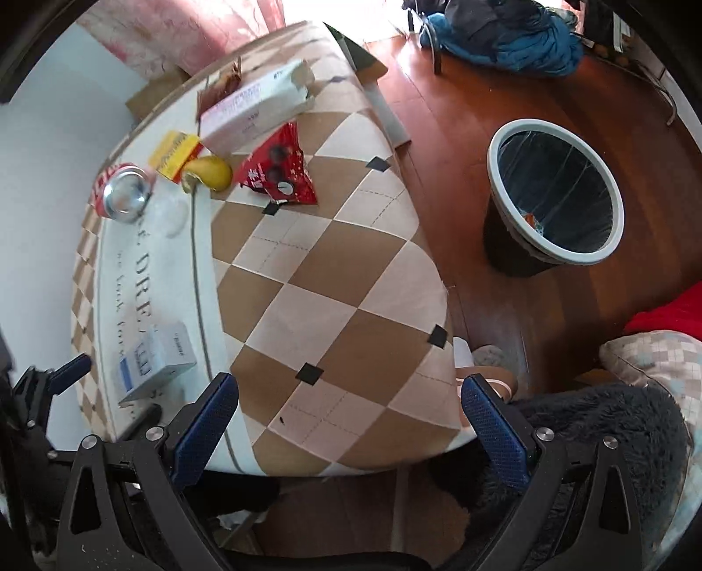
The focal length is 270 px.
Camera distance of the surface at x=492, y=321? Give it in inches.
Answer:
20.7
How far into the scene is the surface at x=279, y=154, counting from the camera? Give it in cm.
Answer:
14.5
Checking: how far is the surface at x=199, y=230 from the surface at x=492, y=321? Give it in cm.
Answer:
55.3
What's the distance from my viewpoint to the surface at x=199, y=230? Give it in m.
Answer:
0.204
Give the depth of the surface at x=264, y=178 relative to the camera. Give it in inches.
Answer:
6.1
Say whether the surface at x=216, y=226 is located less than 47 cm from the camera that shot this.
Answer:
yep
